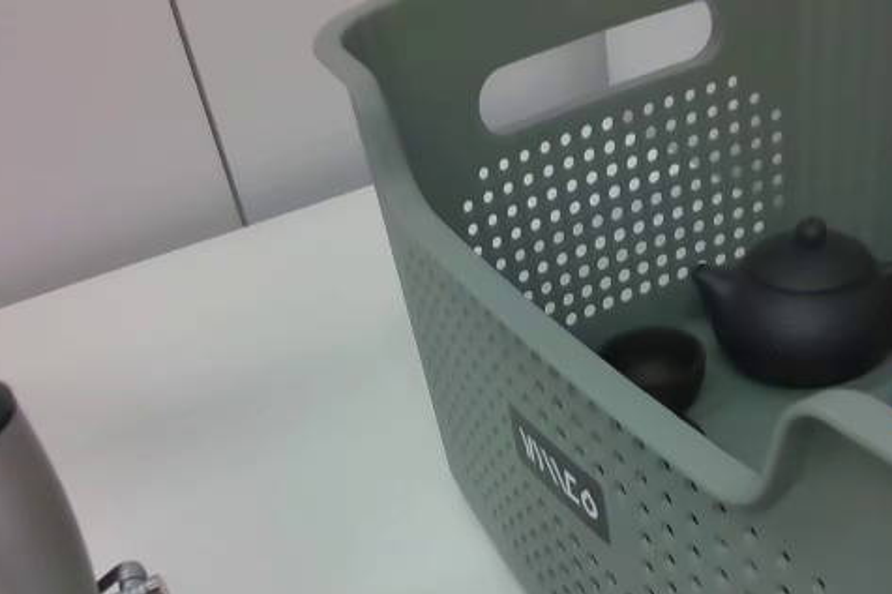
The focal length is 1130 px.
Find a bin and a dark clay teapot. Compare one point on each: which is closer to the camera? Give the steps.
Bin: at (516, 358), depth ≈ 32.6 cm
Dark clay teapot: at (825, 302), depth ≈ 48.6 cm
Compare the depths: 32.6 < 48.6
Answer: bin
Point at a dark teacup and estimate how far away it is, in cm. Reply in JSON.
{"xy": [656, 366], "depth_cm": 51.3}
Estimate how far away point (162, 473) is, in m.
0.540
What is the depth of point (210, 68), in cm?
70.1
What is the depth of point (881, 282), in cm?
49.6
